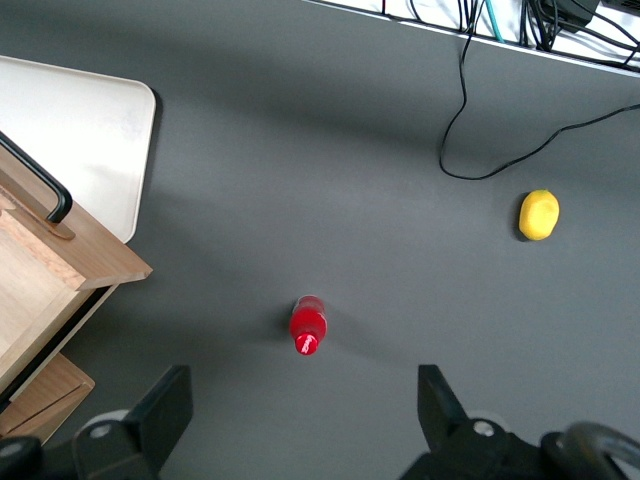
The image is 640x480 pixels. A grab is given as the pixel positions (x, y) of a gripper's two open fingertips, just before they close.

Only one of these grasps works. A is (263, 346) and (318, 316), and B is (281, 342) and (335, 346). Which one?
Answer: B

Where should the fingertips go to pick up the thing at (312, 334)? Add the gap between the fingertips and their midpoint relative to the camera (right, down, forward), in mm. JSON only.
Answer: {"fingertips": [[286, 331], [331, 332]], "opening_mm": 56, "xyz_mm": [-20, 116, 487]}

